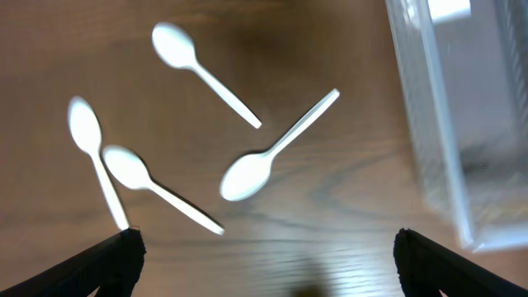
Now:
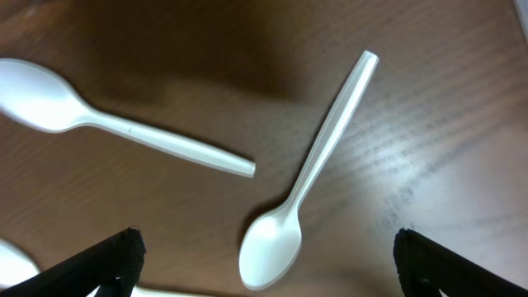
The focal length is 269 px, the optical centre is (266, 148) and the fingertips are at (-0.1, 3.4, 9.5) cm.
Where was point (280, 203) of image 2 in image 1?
[262, 153]
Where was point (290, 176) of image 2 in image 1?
[274, 140]
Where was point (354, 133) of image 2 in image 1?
[314, 131]
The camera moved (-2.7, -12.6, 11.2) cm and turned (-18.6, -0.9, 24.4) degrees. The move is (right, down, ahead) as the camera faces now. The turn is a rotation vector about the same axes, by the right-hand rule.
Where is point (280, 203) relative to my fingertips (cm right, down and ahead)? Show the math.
Same point in image 1: (262, 153)
Lens distortion: small
Corrected for the turn = (262, 153) rotated by (18.6, 0.9, -24.4) degrees = (250, 66)
Shift in y = 66 − 203 = -137 px
Pixels from centre = 66 − 148 = -82 px
Depth = (focal length × move down − pixels from centre × move ahead) ÷ shift = (269 × (-12.6) − (-82) × 11.2) ÷ (-137) = (-3389.4 − (-918.4)) ÷ (-137) = -2471 ÷ (-137) = 18.0 cm
Right of the camera = (x − centre x) × depth ÷ focal length = (280 − 266) × 18.0 ÷ 269 = 0.9 cm
Down from the camera = (y − centre y) × depth ÷ focal length = (203 − 148) × 18.0 ÷ 269 = 3.7 cm
Offset = (right, down, depth) − fingertips = (0.9, 3.7, 18.0) − (-0.1, 3.4, 9.5) = (1.0, 0.3, 8.5) cm
Between the fingers? no
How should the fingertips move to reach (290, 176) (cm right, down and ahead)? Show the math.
Same point in image 1: (274, 140)
Lens distortion: small
Corrected for the turn = (274, 140) rotated by (18.6, 0.9, -24.4) degrees = (255, 47)
Shift in y = 47 − 176 = -129 px
Pixels from centre = 47 − 148 = -101 px
Depth = (focal length × move down − pixels from centre × move ahead) ÷ shift = (269 × (-12.6) − (-101) × 11.2) ÷ (-129) = (-3389.4 − (-1131.2)) ÷ (-129) = -2258.2 ÷ (-129) = 17.5 cm
Right of the camera = (x − centre x) × depth ÷ focal length = (290 − 266) × 17.5 ÷ 269 = 1.6 cm
Down from the camera = (y − centre y) × depth ÷ focal length = (176 − 148) × 17.5 ÷ 269 = 1.8 cm
Offset = (right, down, depth) − fingertips = (1.6, 1.8, 17.5) − (-0.1, 3.4, 9.5) = (1.7, -1.6, 8.0) cm
Between the fingers? no
